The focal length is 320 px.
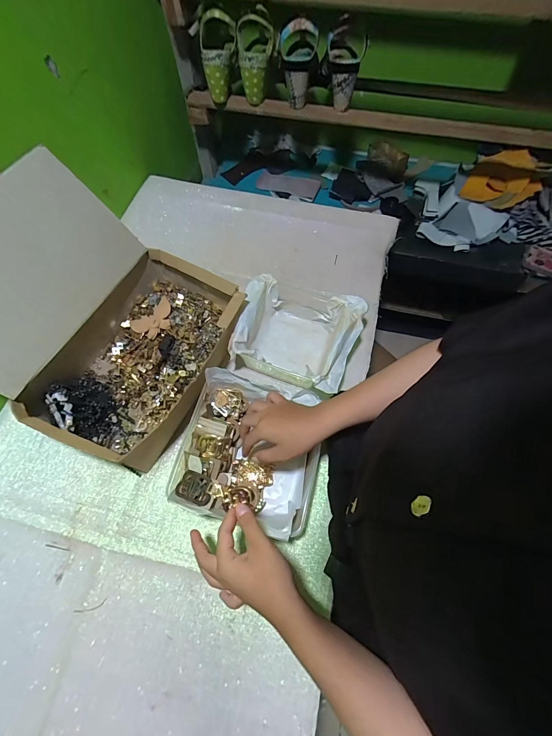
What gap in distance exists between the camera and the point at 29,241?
0.463 metres

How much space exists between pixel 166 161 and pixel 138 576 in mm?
1016

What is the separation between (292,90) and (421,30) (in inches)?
11.33

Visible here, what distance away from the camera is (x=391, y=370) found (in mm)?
403

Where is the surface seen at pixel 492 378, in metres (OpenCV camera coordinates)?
(0.143, 0.007, 0.213)

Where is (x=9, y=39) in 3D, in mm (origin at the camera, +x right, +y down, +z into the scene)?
(-393, -483, 476)

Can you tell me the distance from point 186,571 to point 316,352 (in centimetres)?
40.4

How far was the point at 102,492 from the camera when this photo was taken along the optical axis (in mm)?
502

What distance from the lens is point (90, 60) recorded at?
58.0 cm

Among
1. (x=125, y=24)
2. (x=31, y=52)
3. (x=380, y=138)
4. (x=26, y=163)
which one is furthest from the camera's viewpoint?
(x=380, y=138)

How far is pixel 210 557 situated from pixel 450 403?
0.304 m

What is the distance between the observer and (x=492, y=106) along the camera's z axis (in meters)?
0.698

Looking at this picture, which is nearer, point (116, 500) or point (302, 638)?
point (302, 638)

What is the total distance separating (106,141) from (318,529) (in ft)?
2.722

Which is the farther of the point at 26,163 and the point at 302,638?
the point at 26,163

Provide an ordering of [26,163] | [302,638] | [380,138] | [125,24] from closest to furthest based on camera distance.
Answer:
[302,638] < [26,163] < [125,24] < [380,138]

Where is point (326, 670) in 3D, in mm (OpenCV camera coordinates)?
(43, 259, 277)

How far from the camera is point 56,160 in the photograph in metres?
0.454

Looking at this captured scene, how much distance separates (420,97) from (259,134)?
0.475 meters

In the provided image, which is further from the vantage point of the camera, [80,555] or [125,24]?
[125,24]

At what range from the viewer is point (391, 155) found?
0.956m

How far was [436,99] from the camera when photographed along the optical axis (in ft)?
2.427

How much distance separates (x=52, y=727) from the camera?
1.281ft
